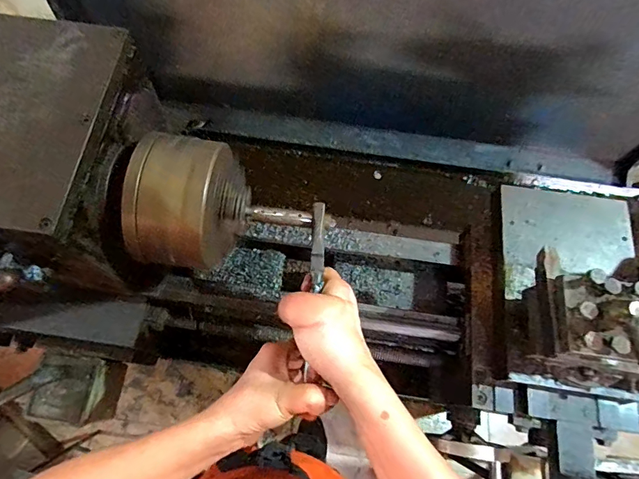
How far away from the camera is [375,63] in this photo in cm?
65.1

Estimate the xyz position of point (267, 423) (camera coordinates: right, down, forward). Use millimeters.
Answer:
(-44, 155, 342)

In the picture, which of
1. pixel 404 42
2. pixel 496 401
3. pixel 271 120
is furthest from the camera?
pixel 271 120

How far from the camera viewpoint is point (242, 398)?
0.344 meters

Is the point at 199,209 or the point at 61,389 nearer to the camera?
the point at 199,209

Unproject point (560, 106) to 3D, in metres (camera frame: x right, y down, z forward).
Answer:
(0.379, -0.211, 0.683)

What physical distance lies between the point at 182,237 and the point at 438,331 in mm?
320

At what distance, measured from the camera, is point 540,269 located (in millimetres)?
410

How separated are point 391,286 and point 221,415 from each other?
29.1cm

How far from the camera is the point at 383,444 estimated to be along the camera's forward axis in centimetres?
30.9

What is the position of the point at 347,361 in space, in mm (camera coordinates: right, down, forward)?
(21, 98, 330)

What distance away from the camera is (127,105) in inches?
14.44

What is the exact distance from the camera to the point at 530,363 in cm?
43.7

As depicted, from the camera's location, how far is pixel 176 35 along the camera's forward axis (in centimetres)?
63.0

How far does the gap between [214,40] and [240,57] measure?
0.047 meters

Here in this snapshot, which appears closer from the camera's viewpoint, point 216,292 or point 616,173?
point 216,292

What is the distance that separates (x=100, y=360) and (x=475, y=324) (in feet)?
1.540

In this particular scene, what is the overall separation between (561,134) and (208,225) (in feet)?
2.143

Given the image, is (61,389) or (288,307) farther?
(61,389)

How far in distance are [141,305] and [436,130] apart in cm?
57.2

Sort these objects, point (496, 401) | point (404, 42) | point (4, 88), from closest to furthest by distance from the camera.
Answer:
point (4, 88), point (496, 401), point (404, 42)

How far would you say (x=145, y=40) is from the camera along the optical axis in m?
0.639

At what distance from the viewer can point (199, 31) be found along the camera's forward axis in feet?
2.029
